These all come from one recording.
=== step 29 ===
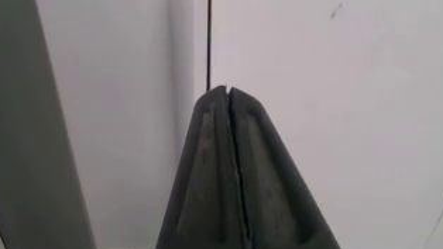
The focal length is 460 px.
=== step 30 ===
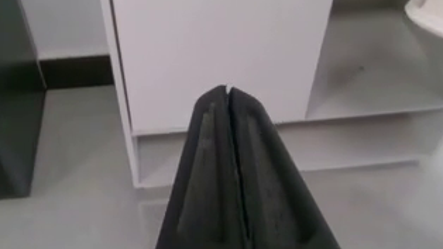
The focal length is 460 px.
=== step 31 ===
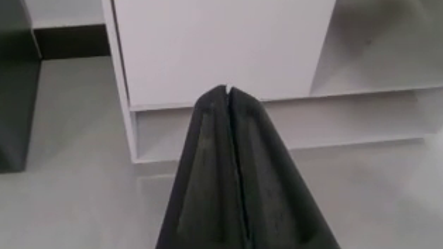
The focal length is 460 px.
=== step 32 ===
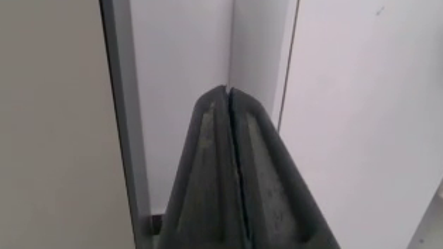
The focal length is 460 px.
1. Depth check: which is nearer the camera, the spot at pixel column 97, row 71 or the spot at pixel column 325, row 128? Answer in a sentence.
Comparing the spot at pixel column 97, row 71 and the spot at pixel column 325, row 128, the smaller distance from the camera belongs to the spot at pixel column 97, row 71.
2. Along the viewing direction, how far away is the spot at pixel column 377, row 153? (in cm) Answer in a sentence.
The spot at pixel column 377, row 153 appears at a camera distance of 61 centimeters.
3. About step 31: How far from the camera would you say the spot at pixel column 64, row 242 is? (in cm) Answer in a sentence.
Along the camera's viewing axis, the spot at pixel column 64, row 242 is 64 centimeters out.
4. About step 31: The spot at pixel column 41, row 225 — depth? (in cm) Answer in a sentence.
The distance between the camera and the spot at pixel column 41, row 225 comes out to 65 centimeters.
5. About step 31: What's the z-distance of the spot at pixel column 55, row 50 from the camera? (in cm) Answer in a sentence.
Seen from the camera, the spot at pixel column 55, row 50 lies at a depth of 84 centimeters.
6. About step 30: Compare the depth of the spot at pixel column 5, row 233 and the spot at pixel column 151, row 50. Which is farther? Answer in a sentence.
Looking at the spot at pixel column 5, row 233 and the spot at pixel column 151, row 50, the one further back is the spot at pixel column 5, row 233.
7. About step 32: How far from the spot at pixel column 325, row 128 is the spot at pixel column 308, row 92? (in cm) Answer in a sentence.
The distance of the spot at pixel column 308, row 92 from the spot at pixel column 325, row 128 is about 6 centimeters.
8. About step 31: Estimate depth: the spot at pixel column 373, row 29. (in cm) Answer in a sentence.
The distance between the camera and the spot at pixel column 373, row 29 comes out to 74 centimeters.
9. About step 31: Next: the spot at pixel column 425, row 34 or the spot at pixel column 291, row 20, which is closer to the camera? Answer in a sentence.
When the spot at pixel column 425, row 34 and the spot at pixel column 291, row 20 are compared by distance to the camera, the closer is the spot at pixel column 291, row 20.
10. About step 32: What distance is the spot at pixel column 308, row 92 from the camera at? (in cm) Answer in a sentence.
The range from the camera to the spot at pixel column 308, row 92 is 54 centimeters.
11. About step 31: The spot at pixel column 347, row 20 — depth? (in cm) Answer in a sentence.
The spot at pixel column 347, row 20 sits 75 centimeters from the camera.
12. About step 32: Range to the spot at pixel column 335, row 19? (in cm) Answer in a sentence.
The spot at pixel column 335, row 19 appears at a camera distance of 50 centimeters.
